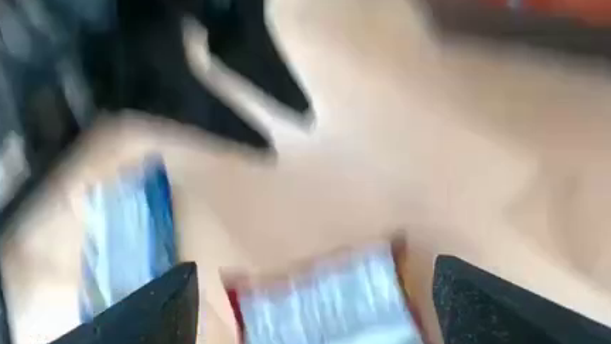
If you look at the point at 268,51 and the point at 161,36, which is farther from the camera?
the point at 268,51

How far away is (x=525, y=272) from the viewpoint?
271mm

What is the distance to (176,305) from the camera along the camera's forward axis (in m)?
0.081

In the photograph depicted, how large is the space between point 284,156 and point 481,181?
180mm

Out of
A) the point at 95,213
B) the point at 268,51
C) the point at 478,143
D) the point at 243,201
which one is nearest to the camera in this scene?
the point at 268,51

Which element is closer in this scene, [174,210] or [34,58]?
[34,58]

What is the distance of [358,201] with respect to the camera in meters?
0.359

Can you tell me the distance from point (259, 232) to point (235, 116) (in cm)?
20.5

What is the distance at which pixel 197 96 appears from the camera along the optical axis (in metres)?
0.206

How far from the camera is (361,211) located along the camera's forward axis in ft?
1.162

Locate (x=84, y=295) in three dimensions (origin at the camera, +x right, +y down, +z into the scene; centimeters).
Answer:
(-25.0, 13.8, 49.1)

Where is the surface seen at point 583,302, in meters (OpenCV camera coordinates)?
(0.148, 0.070, 0.249)

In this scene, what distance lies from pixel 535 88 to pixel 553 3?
6.7cm

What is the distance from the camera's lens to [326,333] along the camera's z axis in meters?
0.279

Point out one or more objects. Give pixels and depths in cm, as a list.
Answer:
- packet (338, 339): 27.4 cm

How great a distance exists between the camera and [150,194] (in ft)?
1.522

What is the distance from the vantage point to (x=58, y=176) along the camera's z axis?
65.4 centimetres

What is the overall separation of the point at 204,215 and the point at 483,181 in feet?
0.851
